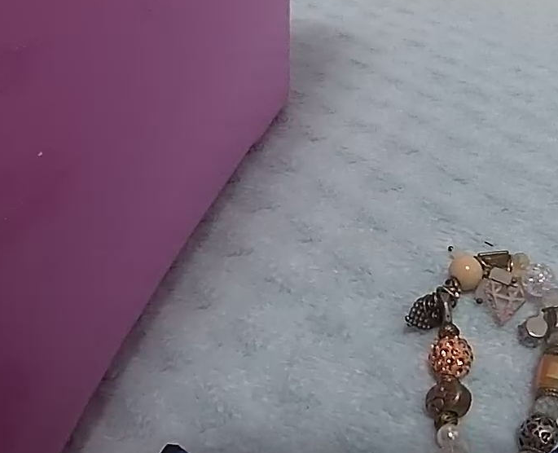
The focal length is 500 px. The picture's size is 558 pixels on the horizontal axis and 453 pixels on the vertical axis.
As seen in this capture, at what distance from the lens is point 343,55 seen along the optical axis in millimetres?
242

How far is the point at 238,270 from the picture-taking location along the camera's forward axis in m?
0.149

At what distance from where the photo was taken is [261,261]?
15.0 cm

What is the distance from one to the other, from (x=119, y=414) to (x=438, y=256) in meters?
0.100

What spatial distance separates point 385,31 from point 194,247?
175 mm

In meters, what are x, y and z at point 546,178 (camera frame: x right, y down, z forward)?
(0.094, -0.020, 0.160)

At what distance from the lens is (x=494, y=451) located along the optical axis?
0.097 m

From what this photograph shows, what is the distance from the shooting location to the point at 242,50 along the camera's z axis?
157mm

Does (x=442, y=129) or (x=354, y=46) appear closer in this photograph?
(x=442, y=129)

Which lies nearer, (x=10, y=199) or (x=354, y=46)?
(x=10, y=199)

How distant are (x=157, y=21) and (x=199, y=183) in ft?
0.189

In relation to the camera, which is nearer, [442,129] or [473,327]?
[473,327]

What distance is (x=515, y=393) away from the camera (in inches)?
4.21

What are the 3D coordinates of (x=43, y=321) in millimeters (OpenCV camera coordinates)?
(-51, 18, 97)

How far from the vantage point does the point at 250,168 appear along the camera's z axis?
0.184 meters

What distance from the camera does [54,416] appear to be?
0.105 meters
